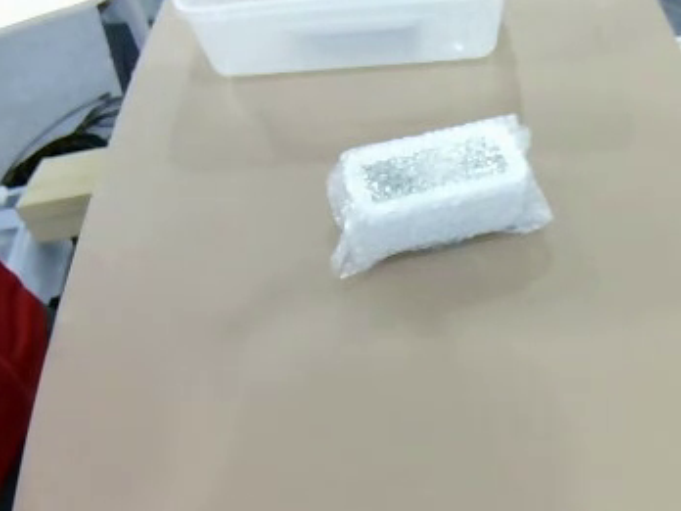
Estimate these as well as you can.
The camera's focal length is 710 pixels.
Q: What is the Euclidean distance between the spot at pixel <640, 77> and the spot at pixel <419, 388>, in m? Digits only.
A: 0.403
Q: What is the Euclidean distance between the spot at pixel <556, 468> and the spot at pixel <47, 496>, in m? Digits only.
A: 0.369
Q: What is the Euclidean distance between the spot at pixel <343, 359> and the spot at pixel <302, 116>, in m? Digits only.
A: 0.272
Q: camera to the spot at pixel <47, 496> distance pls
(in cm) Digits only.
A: 48.1
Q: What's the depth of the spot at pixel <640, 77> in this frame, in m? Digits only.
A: 0.657
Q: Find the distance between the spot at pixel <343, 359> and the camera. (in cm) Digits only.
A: 51.5
